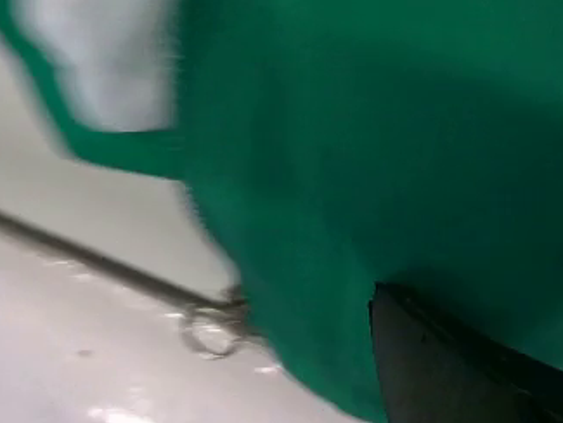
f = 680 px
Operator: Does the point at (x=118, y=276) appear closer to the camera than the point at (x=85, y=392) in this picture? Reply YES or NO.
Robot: YES
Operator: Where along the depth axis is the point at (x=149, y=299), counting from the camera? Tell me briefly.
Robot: 24.7 cm.
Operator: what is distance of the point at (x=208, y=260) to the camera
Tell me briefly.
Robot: 23.0 cm from the camera.
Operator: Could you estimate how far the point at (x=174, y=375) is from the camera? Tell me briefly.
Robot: Looks like 26.2 cm.
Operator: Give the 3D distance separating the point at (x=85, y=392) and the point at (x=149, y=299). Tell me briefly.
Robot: Roughly 7.4 cm in a straight line.
